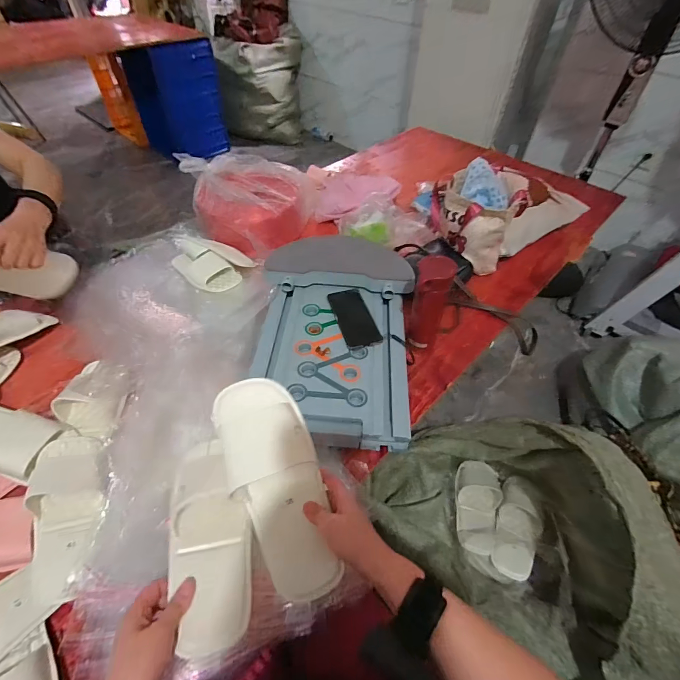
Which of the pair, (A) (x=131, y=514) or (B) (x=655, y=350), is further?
(B) (x=655, y=350)

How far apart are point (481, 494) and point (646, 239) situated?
7.032ft

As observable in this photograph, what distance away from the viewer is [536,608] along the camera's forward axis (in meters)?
0.77

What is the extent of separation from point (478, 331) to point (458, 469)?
42.6 cm

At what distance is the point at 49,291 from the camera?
0.81 meters

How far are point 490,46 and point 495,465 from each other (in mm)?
1826

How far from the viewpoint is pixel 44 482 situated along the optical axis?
55.5 centimetres

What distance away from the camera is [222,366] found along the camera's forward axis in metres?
0.71

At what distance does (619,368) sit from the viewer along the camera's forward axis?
47.32 inches

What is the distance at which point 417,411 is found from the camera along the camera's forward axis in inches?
28.51

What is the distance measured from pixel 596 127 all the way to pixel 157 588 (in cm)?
241.0

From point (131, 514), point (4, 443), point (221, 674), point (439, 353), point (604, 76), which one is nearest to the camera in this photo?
point (221, 674)

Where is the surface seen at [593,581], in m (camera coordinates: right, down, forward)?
(0.518, 0.493, 0.736)

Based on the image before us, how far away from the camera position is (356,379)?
0.69 m

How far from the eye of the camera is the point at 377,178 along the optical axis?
4.181ft

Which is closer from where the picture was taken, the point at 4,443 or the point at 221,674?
the point at 221,674

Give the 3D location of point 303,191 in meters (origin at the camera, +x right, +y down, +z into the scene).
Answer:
(-0.116, -0.473, 1.148)

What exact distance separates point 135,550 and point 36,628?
0.14m

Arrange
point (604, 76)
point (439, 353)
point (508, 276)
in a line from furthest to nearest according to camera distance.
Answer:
point (604, 76)
point (508, 276)
point (439, 353)

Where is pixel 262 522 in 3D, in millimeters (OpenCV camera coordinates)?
(-98, 231, 456)

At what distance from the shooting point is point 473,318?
90.5 centimetres

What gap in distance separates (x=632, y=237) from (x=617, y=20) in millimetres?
1325

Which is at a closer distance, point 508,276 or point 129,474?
point 129,474
